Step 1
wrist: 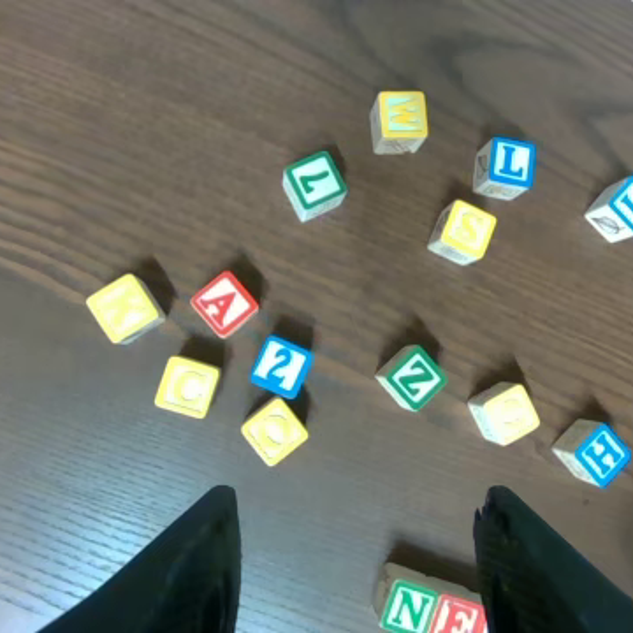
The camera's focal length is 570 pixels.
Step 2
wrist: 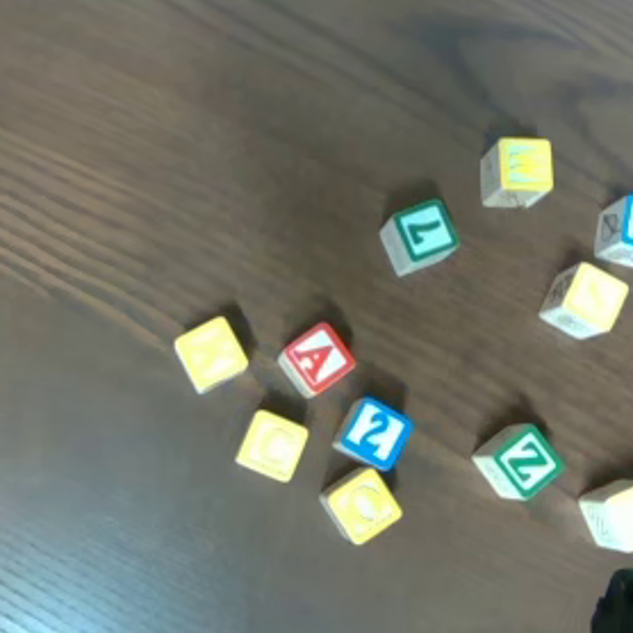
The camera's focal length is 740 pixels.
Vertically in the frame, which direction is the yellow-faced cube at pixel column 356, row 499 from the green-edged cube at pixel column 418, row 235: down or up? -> Down.
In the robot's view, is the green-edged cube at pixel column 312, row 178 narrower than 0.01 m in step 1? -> No.
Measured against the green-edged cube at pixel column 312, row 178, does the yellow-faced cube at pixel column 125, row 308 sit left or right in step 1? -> Left.
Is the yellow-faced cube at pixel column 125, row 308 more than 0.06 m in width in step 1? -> No.
